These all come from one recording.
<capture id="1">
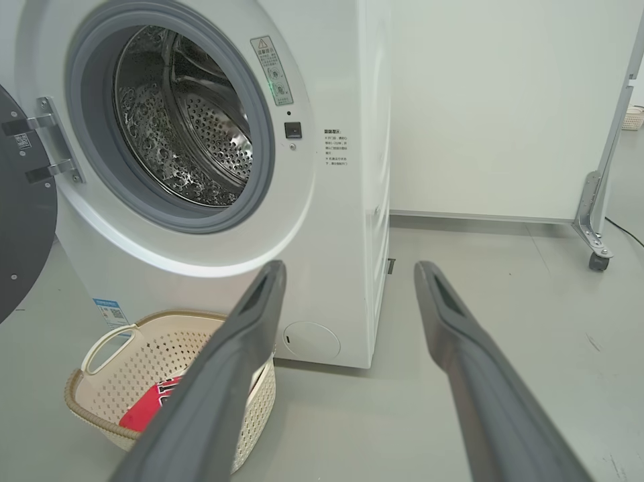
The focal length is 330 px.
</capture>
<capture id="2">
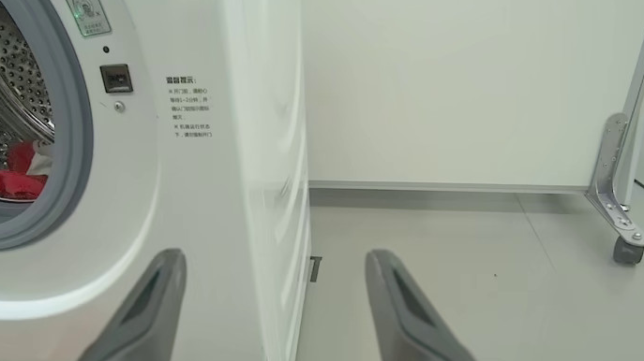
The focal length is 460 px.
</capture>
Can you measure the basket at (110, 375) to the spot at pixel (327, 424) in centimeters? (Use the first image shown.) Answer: ~36.2cm
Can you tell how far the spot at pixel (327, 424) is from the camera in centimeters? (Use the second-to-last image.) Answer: ~53.0cm
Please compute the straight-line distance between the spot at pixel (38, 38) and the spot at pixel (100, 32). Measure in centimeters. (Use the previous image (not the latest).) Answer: ~10.0cm
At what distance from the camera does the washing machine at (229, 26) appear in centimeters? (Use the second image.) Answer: ~30.8cm
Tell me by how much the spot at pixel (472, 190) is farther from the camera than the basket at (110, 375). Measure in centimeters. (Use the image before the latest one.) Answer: ~43.7cm
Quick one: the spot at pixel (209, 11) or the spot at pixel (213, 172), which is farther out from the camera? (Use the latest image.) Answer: the spot at pixel (213, 172)
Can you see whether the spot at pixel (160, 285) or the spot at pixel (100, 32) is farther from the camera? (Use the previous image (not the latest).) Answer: the spot at pixel (160, 285)
